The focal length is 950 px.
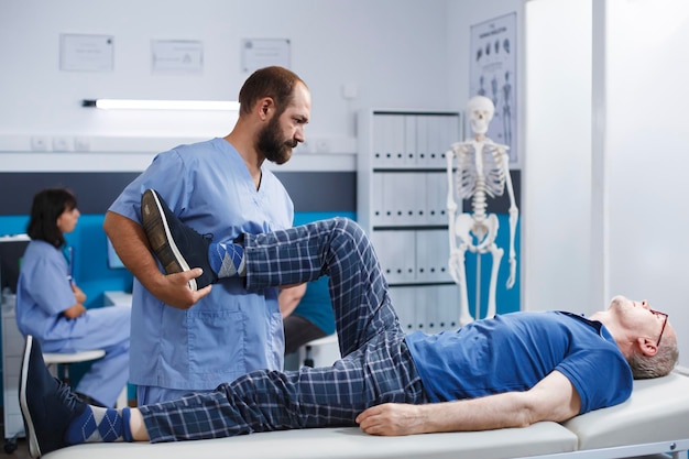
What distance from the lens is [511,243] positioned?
425 centimetres

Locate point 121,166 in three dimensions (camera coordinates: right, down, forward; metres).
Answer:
(-1.15, -0.32, 4.92)

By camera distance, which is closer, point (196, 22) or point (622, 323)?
point (622, 323)

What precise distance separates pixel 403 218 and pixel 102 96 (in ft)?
5.54

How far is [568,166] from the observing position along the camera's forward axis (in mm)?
3623

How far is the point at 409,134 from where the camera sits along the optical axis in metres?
5.04

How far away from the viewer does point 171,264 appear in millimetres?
2303

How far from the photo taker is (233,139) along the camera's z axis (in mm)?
2533

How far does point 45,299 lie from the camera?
414 centimetres

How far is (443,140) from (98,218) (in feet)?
6.12

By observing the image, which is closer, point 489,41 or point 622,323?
point 622,323

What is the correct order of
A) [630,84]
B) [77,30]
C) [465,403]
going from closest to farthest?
[465,403]
[630,84]
[77,30]

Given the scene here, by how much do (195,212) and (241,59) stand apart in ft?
9.26

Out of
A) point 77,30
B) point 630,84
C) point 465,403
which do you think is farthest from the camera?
point 77,30

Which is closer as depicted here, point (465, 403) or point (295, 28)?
point (465, 403)

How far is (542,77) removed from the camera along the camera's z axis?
3.60 metres

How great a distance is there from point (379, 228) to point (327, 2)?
4.22ft

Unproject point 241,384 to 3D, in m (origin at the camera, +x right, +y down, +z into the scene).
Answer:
(-0.24, 0.36, 2.18)

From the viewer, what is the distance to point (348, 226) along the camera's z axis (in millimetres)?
2424

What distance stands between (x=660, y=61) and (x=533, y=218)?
0.75m

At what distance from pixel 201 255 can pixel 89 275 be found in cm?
277

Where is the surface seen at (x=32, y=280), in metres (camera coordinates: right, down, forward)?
(-1.36, 0.22, 4.14)

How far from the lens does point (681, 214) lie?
10.3 ft
